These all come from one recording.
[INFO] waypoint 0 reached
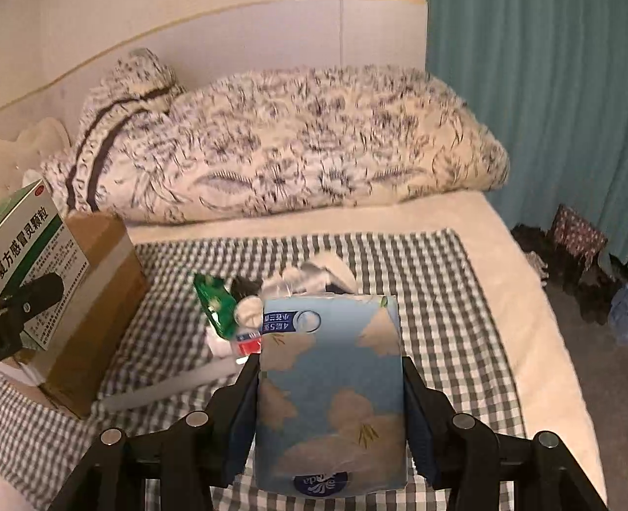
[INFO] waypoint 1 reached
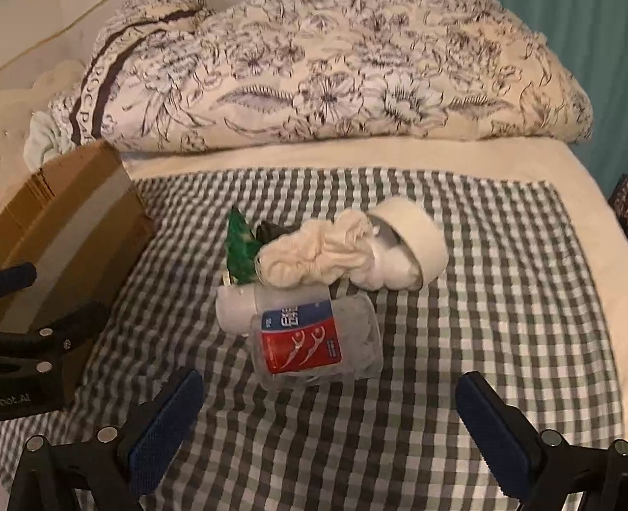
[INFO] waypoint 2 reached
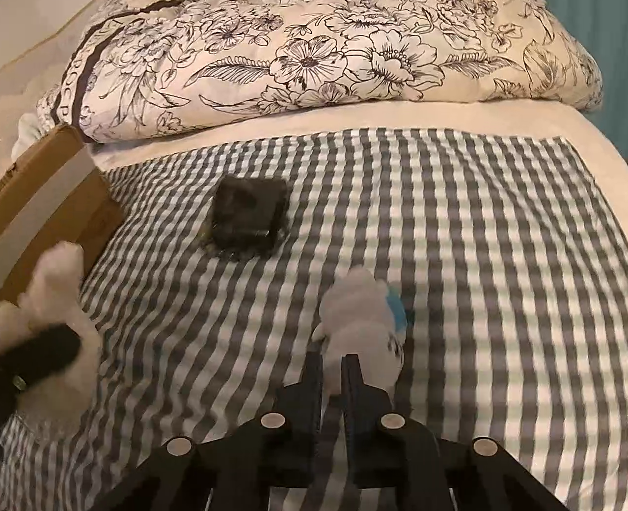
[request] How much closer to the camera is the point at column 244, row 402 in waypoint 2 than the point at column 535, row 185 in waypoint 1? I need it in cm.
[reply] 14.5 cm
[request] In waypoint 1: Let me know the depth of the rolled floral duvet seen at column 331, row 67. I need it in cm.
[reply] around 40.6 cm
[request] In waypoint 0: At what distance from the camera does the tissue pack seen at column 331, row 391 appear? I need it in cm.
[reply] around 9.1 cm
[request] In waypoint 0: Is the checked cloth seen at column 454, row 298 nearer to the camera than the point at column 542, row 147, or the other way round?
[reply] the checked cloth seen at column 454, row 298
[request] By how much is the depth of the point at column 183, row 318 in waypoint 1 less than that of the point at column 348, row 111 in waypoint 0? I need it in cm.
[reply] 37.5 cm
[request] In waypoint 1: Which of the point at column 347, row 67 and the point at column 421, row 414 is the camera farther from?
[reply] the point at column 347, row 67
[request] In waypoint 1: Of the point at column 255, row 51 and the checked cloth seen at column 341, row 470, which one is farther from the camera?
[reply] the point at column 255, row 51
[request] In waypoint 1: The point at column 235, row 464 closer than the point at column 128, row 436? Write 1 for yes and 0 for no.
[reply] 0
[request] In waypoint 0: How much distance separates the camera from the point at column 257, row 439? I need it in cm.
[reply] around 8.5 cm
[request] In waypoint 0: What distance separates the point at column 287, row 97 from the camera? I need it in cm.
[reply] around 71.2 cm
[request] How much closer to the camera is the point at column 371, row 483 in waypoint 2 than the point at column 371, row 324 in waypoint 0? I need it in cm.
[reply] 4.4 cm
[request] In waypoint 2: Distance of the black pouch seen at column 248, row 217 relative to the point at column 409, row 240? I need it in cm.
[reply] around 12.0 cm
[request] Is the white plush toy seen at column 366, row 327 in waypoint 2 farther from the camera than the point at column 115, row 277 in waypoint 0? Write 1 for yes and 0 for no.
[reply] 0
